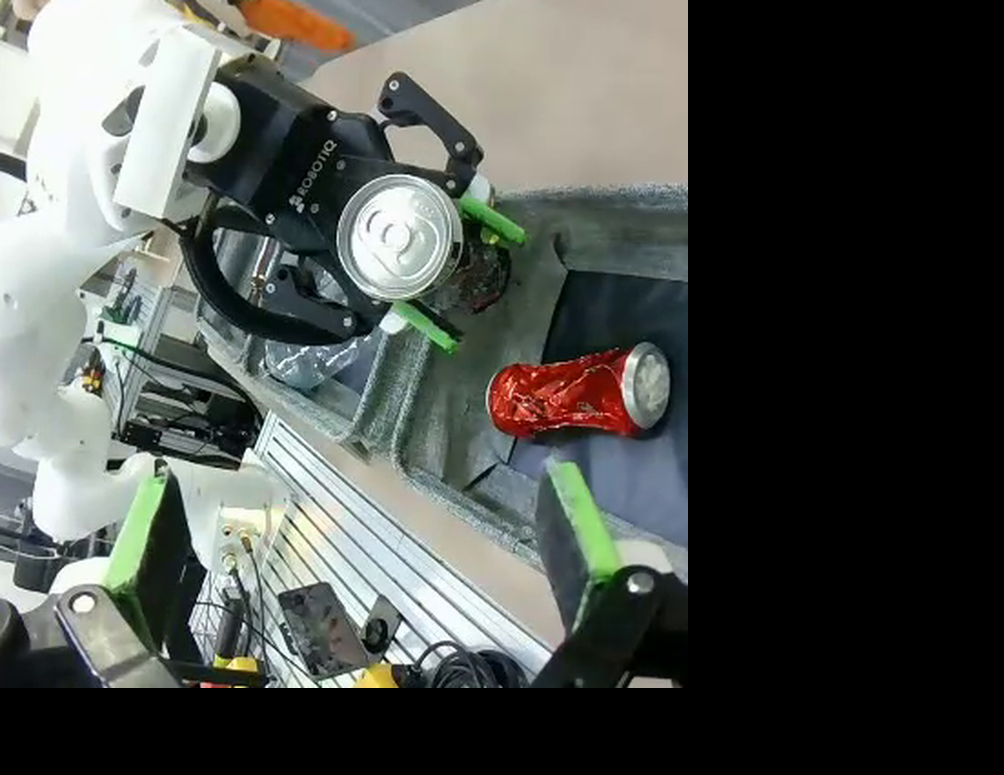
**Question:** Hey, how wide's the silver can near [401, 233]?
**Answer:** 56 mm.

